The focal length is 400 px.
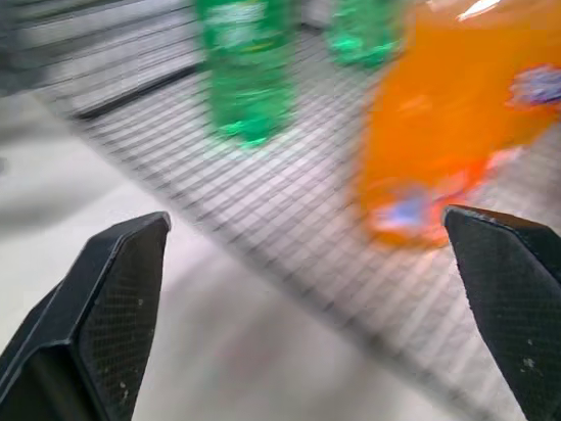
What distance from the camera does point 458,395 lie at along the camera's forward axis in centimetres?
16.5

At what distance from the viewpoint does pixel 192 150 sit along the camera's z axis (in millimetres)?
275

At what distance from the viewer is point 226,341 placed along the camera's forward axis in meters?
0.176

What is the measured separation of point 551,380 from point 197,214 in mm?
191

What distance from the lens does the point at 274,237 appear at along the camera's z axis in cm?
22.2

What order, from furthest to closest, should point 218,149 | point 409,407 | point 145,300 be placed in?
1. point 218,149
2. point 409,407
3. point 145,300

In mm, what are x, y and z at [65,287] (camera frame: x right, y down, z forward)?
(-35, 13, 64)

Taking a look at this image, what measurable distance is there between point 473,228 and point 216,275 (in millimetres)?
136

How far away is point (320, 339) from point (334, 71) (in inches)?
9.94

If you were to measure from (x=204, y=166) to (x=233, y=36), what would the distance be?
3.31 inches

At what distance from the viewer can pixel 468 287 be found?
9.5 cm

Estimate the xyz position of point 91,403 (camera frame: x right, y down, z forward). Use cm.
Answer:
(-3.0, 3.1, 6.3)

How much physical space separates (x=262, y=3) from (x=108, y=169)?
0.138 m

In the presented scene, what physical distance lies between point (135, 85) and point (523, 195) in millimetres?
292

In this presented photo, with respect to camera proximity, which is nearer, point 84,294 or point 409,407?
point 84,294

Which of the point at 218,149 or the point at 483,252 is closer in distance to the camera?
the point at 483,252

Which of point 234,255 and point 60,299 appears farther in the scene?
point 234,255

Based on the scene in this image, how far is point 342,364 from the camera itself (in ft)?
0.563

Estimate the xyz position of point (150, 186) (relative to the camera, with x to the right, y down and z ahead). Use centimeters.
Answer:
(-8.0, -1.5, 24.7)

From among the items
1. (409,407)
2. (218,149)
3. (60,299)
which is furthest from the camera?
(218,149)

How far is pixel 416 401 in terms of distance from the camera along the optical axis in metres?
0.163

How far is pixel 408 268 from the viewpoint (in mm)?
208

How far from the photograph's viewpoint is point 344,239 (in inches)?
8.73
